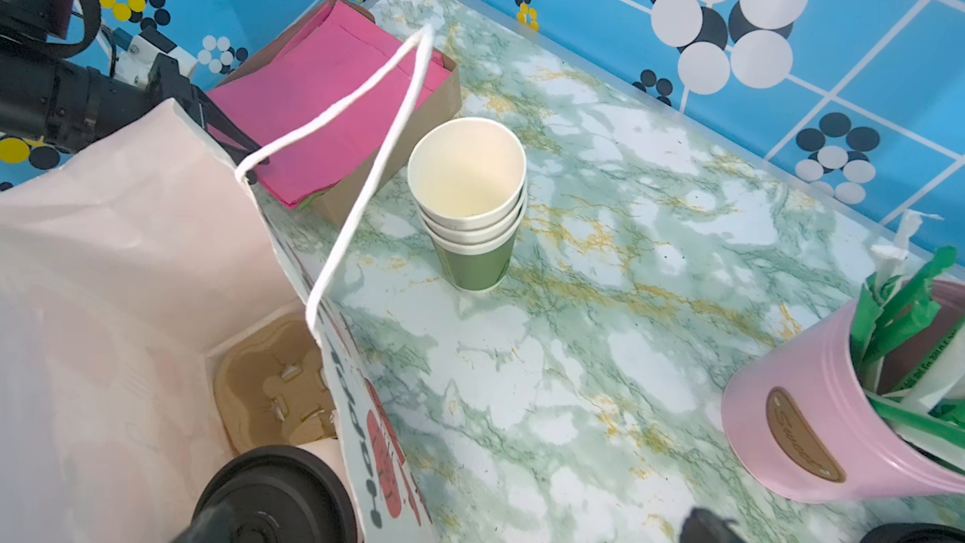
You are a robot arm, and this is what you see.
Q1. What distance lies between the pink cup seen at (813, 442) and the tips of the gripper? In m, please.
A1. approximately 0.295 m

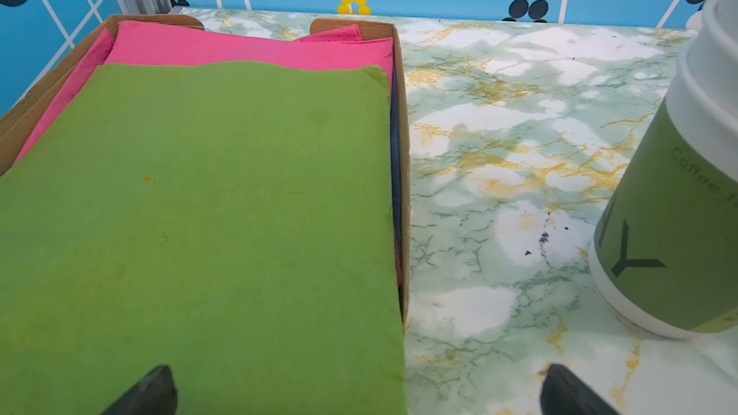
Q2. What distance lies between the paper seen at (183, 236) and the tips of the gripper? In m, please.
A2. approximately 0.095 m

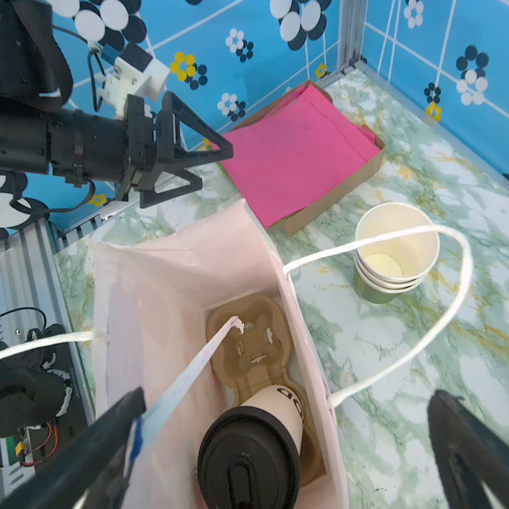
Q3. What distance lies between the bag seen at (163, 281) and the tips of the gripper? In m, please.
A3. approximately 0.220 m

